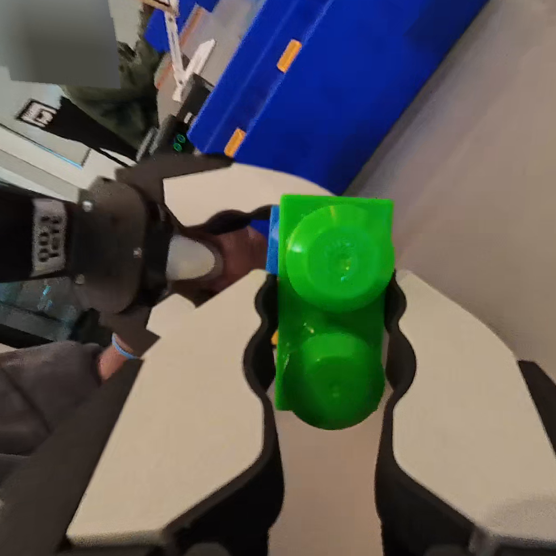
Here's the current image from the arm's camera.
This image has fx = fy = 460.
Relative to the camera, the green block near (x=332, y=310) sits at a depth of 11 centimeters.
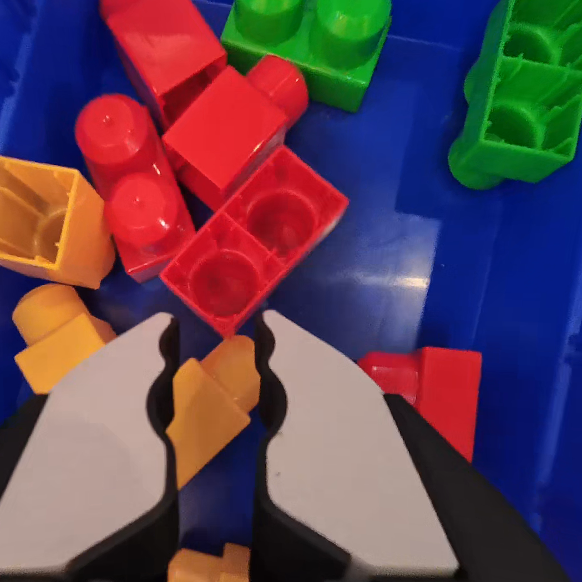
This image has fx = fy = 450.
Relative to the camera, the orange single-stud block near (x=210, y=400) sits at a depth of 15 centimeters.
